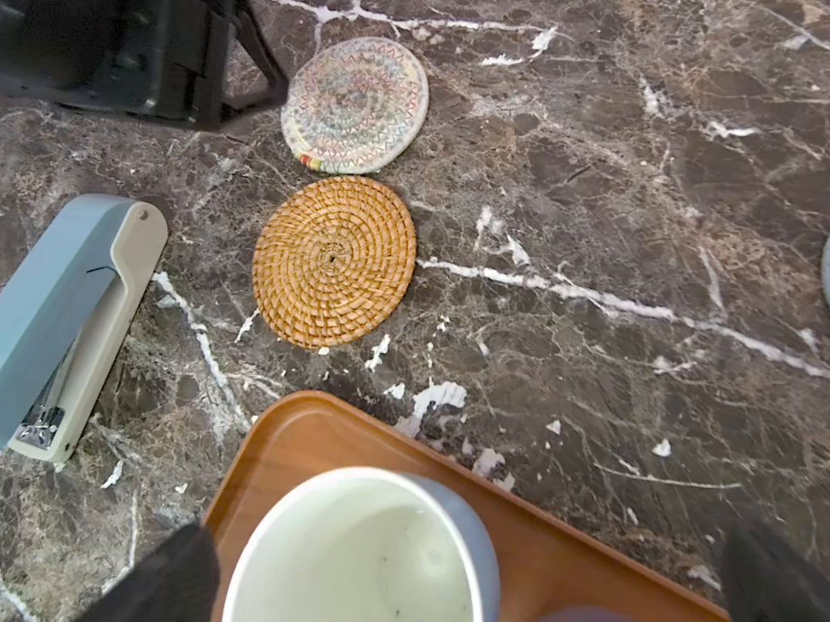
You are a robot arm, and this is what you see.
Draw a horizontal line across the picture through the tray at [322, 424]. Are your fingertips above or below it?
below
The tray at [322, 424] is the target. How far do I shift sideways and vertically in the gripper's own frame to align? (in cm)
left 7.6 centimeters, then down 12.2 centimeters
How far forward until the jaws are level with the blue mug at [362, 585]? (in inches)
3.6 inches
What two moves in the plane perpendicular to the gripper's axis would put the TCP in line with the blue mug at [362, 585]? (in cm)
left 4.5 centimeters, then down 15.1 centimeters
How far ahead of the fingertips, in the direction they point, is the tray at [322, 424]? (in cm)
15.7 centimeters
